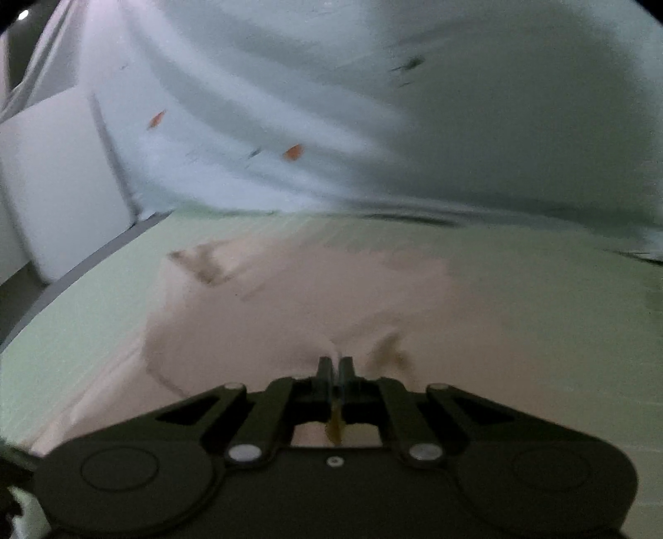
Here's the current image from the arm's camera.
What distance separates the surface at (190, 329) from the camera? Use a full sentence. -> Looking through the camera, the surface at (190, 329) is about 34.4 centimetres away.
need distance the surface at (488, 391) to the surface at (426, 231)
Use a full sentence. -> Taking depth into account, the surface at (488, 391) and the surface at (426, 231) are 27.8 centimetres apart.
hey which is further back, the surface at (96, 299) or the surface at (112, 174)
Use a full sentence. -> Out of the surface at (96, 299) and the surface at (112, 174), the one further from the camera is the surface at (112, 174).
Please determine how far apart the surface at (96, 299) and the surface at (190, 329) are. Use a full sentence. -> The distance separating the surface at (96, 299) and the surface at (190, 329) is roughly 31.9 centimetres.
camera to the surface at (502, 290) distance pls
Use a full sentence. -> The surface at (502, 290) sits 31.1 centimetres from the camera.
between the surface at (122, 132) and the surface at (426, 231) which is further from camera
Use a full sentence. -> Comparing the surface at (122, 132) with the surface at (426, 231), the object at greater depth is the surface at (122, 132).
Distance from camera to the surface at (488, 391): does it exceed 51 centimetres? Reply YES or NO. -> NO
